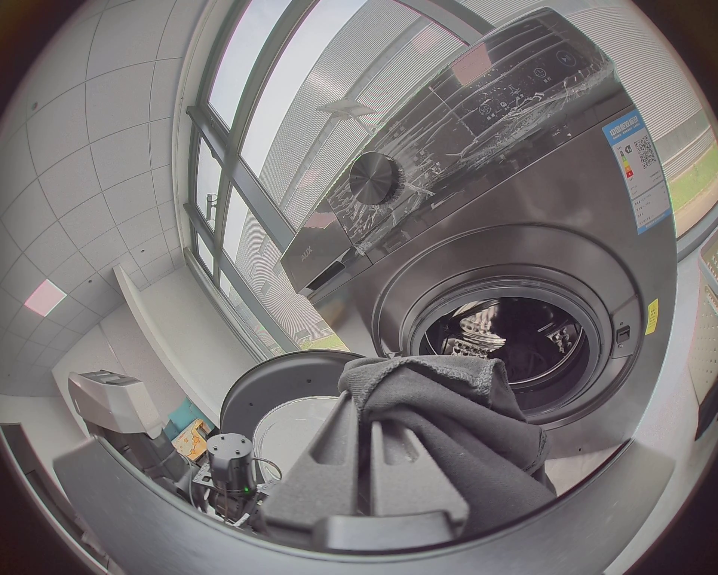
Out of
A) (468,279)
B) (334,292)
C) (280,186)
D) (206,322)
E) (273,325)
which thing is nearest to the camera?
(468,279)

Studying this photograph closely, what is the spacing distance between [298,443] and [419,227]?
0.414 metres

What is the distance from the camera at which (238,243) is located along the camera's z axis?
1916mm

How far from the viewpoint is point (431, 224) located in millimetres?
200

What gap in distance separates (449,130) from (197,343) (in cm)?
384.4

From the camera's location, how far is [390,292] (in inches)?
11.35

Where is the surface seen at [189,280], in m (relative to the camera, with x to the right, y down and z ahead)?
(-3.140, -0.131, 2.909)

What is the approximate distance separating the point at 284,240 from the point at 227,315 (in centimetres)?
256.8

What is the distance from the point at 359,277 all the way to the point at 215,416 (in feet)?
10.103

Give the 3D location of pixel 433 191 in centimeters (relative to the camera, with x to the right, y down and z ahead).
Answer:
(7.5, -9.6, 17.5)

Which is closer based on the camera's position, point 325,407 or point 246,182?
point 325,407

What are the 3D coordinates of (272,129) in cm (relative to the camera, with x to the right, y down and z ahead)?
(-55.7, -102.0, 97.6)

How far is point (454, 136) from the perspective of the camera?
13.8 centimetres

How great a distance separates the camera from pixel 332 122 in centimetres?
77.4

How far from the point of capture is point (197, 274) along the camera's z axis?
2.910 meters

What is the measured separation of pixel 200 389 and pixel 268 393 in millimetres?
3337

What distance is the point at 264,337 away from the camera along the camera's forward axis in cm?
293.0

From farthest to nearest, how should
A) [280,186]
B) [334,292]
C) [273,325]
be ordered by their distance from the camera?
[273,325] → [280,186] → [334,292]

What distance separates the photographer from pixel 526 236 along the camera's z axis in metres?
0.154

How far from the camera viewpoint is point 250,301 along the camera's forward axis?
229.2 centimetres

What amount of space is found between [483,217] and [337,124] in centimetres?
96.8

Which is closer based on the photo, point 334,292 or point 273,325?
point 334,292

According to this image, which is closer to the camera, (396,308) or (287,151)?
(396,308)
